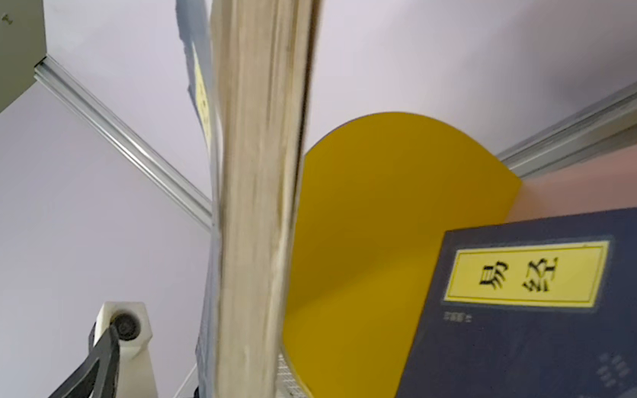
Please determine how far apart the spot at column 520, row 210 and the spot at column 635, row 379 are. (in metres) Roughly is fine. 0.17 metres
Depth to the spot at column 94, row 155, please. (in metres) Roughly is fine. 0.82 metres
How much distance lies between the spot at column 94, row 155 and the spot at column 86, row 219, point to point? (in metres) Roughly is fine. 0.10 metres
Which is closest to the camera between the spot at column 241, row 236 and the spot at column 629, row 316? The spot at column 241, row 236
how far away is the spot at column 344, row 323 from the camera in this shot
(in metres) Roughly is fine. 0.31 metres
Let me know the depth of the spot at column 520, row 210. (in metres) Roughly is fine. 0.36 metres
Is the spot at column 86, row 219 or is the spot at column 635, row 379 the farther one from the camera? The spot at column 86, row 219
